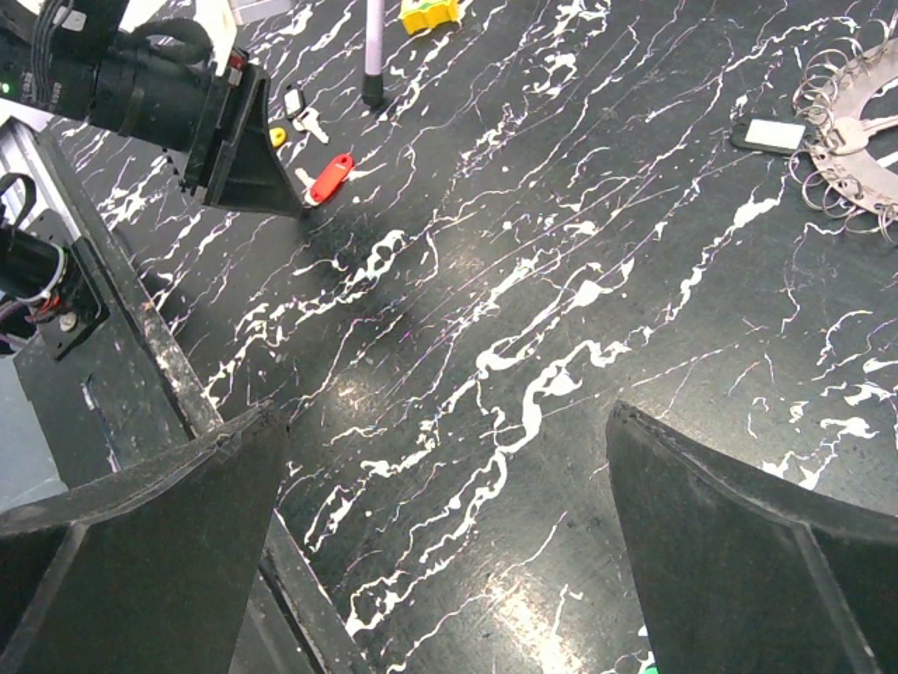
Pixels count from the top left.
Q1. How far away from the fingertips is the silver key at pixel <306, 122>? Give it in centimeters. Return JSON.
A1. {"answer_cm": 44.1}

